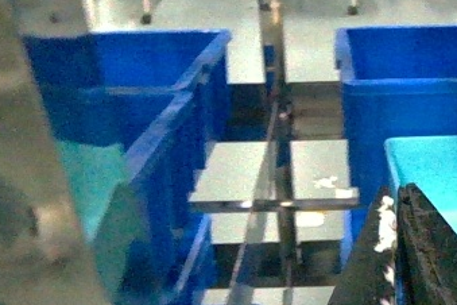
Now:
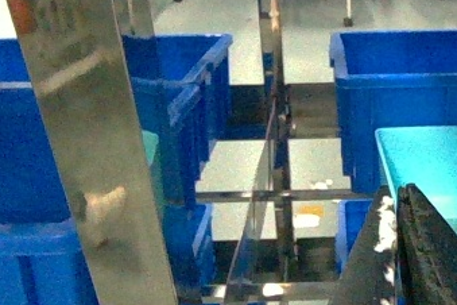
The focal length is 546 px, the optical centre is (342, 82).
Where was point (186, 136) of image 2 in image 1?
[179, 146]
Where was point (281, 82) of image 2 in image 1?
[282, 82]
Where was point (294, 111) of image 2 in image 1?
[297, 110]
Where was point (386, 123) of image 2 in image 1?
[396, 132]
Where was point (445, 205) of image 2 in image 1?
[456, 222]
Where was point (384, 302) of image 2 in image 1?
on the gripper
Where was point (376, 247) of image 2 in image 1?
on the gripper
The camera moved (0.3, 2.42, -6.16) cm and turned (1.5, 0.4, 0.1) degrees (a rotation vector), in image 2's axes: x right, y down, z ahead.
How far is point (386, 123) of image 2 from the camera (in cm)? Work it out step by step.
Same point in image 1: (396, 132)
Lens distortion: small
With the camera's turn undone = (396, 132) rotated by (-1.5, -0.4, -0.1) degrees = (392, 146)
Disparity in y = 146 - 123 = 23 px
Pixels from centre = 146 - 82 = 64 px
Depth = (focal length * move down - pixels from centre * move ahead) / disparity = (546 * 2.42 - 64 * (-6.16)) / 23 = (1321.32 - (-394.24)) / 23 = 1715.56 / 23 = 74.6 cm
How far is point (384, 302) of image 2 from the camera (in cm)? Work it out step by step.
Same point in image 1: it moves with the camera, so can't triangulate
Depth: about 7.0 cm
